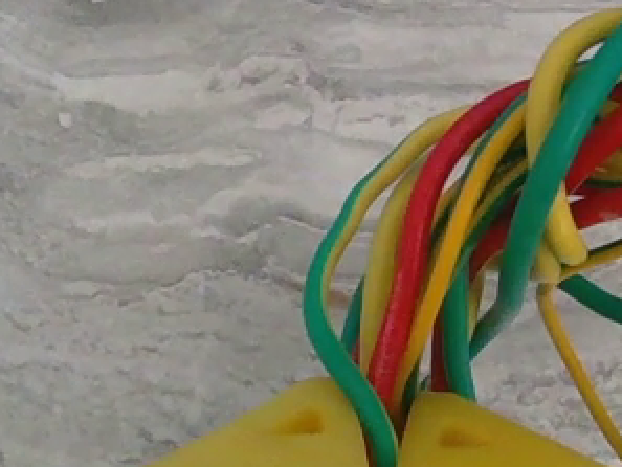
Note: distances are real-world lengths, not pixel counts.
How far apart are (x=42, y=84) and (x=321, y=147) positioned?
0.170 feet

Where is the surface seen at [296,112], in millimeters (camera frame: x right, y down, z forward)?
(-3, -23, 152)

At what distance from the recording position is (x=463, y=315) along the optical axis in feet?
0.29

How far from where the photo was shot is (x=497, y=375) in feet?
0.49

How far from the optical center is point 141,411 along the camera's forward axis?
14.8 cm

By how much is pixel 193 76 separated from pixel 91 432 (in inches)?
2.54

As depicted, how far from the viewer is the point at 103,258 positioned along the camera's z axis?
0.15 meters

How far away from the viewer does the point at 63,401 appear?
148mm

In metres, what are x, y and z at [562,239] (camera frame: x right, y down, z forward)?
(0.024, 0.001, 0.079)

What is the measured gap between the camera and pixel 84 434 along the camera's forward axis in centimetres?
14.8

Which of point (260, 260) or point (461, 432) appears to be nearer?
point (461, 432)

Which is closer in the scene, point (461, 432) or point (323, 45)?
point (461, 432)

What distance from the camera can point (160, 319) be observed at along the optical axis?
149 mm

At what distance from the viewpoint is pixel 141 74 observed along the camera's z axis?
151 mm

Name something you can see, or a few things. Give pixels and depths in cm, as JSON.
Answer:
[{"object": "table", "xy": [5, 151], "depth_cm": 15.0}]

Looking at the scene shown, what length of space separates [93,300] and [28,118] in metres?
0.04

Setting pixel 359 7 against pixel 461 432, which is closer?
pixel 461 432
